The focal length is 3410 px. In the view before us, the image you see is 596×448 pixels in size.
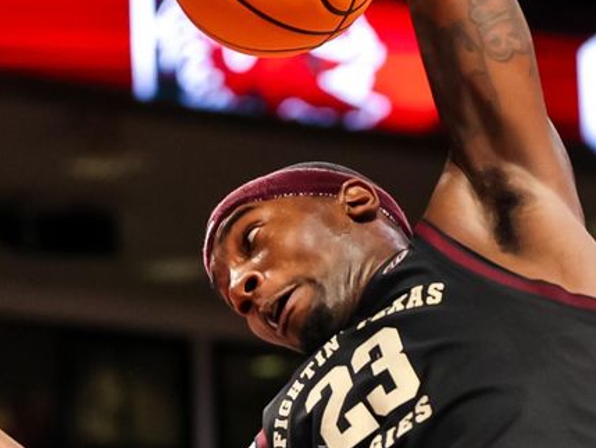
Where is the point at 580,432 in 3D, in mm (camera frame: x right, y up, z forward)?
(359, -264, 4343)

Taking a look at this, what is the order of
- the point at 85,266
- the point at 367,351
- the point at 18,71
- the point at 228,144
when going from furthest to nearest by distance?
the point at 85,266 → the point at 228,144 → the point at 18,71 → the point at 367,351

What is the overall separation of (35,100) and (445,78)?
543 inches

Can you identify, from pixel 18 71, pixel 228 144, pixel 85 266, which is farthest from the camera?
pixel 85 266

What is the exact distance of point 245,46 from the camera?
5.65 m

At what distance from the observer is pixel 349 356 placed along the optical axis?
4763 mm

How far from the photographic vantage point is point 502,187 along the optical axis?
468 cm

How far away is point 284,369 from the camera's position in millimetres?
25834

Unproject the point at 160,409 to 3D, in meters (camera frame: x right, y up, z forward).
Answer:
(-1.01, -1.36, 24.93)

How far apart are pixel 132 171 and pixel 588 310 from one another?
16314 millimetres

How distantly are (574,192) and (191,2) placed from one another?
1.08 metres

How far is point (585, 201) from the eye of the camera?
2201cm

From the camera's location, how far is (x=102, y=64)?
1659 cm

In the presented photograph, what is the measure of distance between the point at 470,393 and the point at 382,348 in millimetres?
261

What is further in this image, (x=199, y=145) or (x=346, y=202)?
(x=199, y=145)

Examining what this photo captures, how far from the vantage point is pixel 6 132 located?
769 inches

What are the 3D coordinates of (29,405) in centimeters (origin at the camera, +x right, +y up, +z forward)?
(-185, -125, 2343)

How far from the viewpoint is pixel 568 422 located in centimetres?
435

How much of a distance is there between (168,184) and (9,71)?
5029 millimetres

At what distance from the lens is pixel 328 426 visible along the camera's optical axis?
4702 mm

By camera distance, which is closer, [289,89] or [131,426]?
[289,89]

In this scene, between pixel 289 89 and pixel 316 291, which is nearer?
pixel 316 291

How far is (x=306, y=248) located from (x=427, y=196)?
16761 mm
